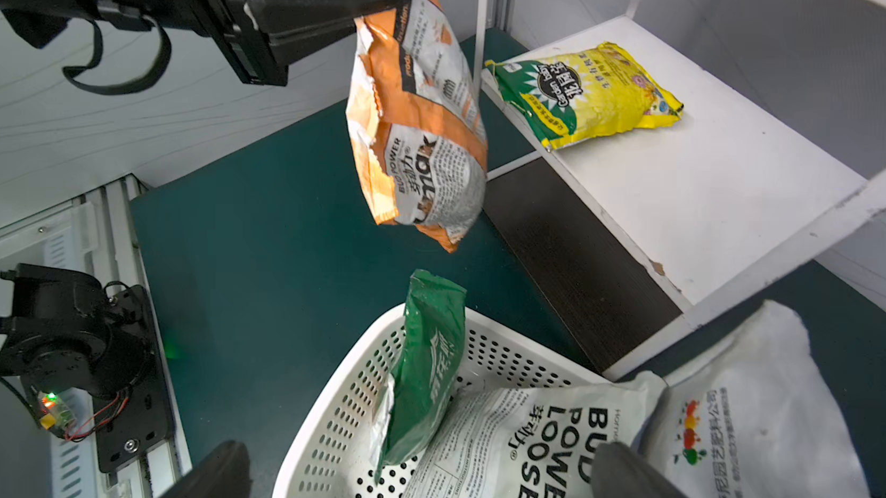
> For someone standing behind the camera and looking the same way, is the white bag at (746, 439) to their left or right?
Right.
> Panning which way, left or right, would bring the white bag at (746, 439) through the centre of the view before it exits?
Right.
